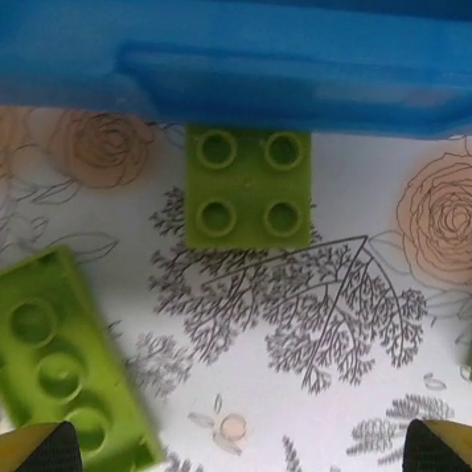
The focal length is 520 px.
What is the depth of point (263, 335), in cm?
15.0
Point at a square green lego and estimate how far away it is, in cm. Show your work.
Position in the image: (247, 187)
Endpoints: (185, 187), (311, 187)
Apparent size = 311 - 185 = 126 px
True size ≈ 3.1 cm
Depth = focal length · true size / apparent size = 520 · 3.1 / 126 = 12.8 cm
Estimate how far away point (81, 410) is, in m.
0.135
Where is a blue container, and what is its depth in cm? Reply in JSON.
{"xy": [201, 19], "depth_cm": 8.7}
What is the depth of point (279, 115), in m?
0.118
